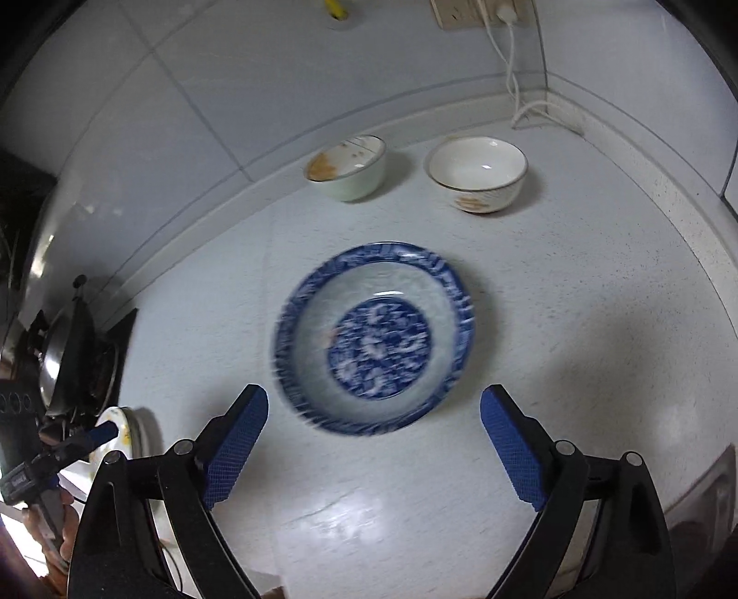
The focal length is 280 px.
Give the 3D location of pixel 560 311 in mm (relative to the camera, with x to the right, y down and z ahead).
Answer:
(176, 1, 220)

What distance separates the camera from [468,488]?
7.11 inches

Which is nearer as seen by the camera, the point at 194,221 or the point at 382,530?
the point at 382,530

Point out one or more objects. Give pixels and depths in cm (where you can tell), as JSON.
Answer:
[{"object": "pale green bowl", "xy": [348, 168]}, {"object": "pan", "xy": [62, 360]}, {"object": "white cable", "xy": [509, 63]}, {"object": "white bowl", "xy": [478, 175], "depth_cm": 33.5}, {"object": "blue patterned plate", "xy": [376, 339], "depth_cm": 25.8}]

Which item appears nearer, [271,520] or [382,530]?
[382,530]

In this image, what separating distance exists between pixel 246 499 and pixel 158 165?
523 millimetres

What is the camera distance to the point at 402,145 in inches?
15.66

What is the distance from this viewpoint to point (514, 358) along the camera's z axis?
21.8 cm

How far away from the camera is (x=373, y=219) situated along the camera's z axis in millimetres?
354

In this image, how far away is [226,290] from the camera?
1.291 feet

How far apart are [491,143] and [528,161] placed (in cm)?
7.0

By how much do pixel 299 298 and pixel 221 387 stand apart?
167mm

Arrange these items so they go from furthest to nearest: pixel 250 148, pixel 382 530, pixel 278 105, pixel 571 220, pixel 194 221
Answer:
pixel 194 221, pixel 250 148, pixel 278 105, pixel 571 220, pixel 382 530

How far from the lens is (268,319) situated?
334 mm

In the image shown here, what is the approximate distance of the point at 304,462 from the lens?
234 millimetres

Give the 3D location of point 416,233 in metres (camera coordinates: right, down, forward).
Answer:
(0.053, -0.090, 0.319)

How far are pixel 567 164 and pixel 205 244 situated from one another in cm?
65.9

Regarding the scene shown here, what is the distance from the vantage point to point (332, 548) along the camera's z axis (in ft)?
0.60
